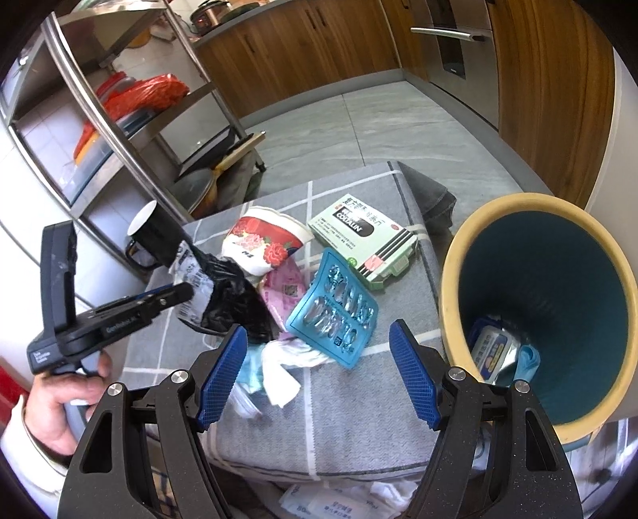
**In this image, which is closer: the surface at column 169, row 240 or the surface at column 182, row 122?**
That would be the surface at column 169, row 240.

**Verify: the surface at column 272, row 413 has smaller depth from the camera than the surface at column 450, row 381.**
no

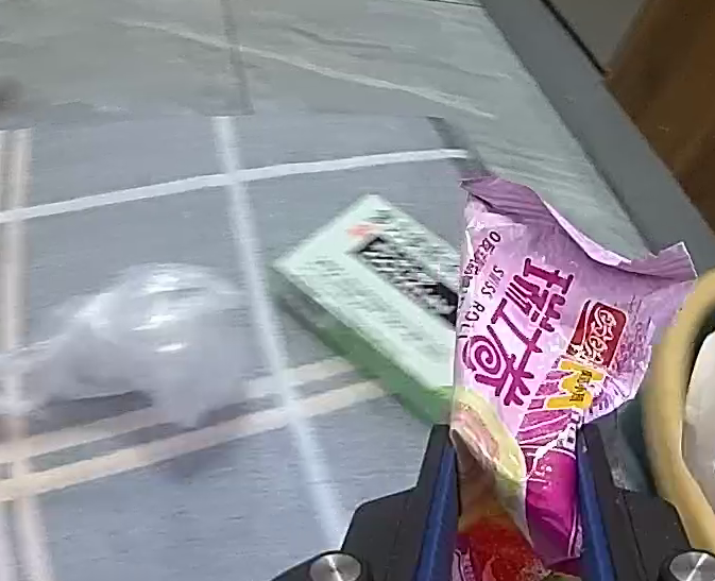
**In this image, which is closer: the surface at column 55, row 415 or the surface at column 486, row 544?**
That would be the surface at column 486, row 544.

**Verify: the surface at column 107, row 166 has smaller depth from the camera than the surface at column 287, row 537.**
no

